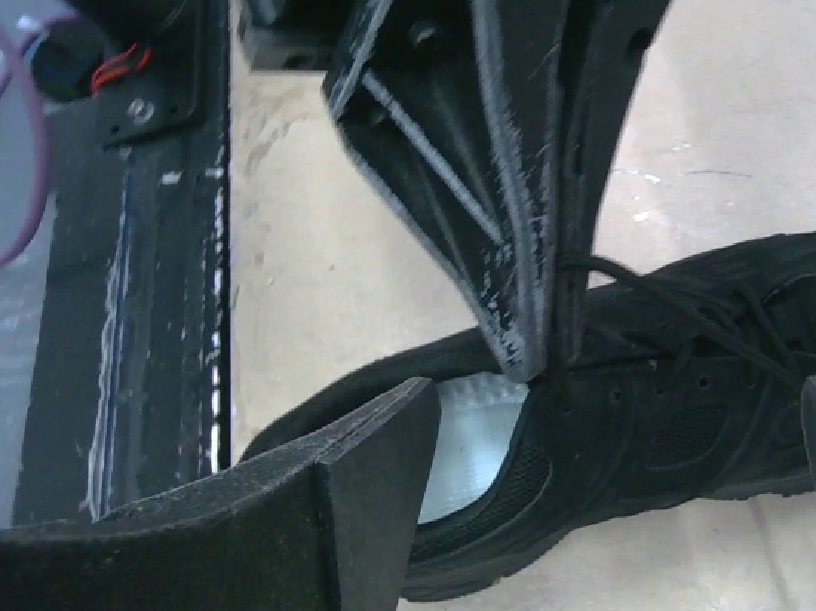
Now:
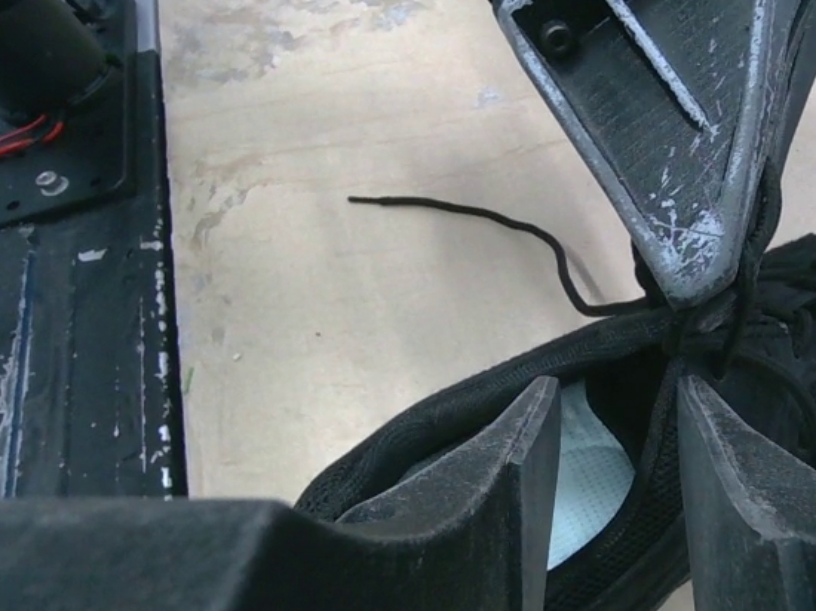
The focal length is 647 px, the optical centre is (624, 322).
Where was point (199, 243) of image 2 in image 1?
[250, 172]
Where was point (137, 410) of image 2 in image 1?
[198, 317]
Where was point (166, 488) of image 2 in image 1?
[215, 385]
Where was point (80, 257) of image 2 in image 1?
[164, 179]
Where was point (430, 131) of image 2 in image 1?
hidden
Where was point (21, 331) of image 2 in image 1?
[122, 241]
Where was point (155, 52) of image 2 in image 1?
out of view
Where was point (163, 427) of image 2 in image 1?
[216, 334]
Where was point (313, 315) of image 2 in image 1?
[330, 249]
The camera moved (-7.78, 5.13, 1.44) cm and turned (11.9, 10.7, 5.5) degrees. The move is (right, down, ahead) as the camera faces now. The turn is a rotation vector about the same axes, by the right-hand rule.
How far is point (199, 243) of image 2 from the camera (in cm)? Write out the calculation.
Match in image 1: (250, 172)
Lens distortion: small
With the camera's turn undone = (250, 172) rotated by (-11.9, -10.7, -5.5) degrees = (70, 345)
Parallax in x = 70 - 199 = -129 px
Pixels from centre = 70 - 624 = -554 px
Depth = (focal length × move right - pixels from centre × move ahead) / parallax = (647 × (-7.78) - (-554) × 1.44) / (-129) = (-5033.66 - (-797.76)) / (-129) = -4235.9 / (-129) = 32.8 cm
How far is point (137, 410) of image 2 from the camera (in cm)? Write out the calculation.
Match in image 1: (198, 317)
Lens distortion: too large to triangulate
Depth ≈ 27.7 cm
